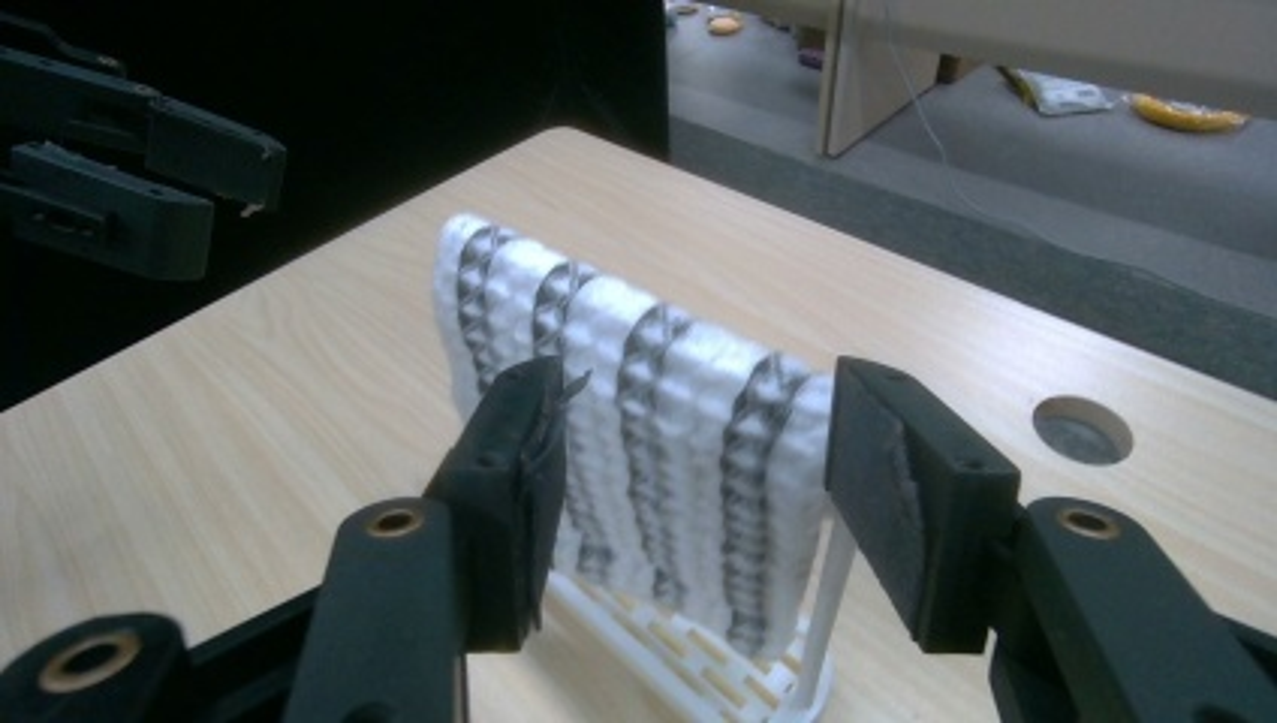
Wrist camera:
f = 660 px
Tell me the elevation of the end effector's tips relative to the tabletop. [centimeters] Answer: roughly 22.3 centimeters
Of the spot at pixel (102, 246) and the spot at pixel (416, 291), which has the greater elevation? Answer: the spot at pixel (102, 246)
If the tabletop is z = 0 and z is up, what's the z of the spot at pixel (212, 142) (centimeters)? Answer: roughly 22.0 centimeters
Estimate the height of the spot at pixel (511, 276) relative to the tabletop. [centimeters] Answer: roughly 19.2 centimeters
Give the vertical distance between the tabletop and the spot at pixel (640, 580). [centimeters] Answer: roughly 5.8 centimeters
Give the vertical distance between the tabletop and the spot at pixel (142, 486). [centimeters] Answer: roughly 0.0 centimeters
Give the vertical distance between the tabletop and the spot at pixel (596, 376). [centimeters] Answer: roughly 17.9 centimeters
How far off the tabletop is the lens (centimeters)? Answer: roughly 30.9 centimeters
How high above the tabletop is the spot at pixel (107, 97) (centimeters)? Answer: roughly 23.7 centimeters
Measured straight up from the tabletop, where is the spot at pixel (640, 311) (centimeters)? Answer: roughly 19.6 centimeters
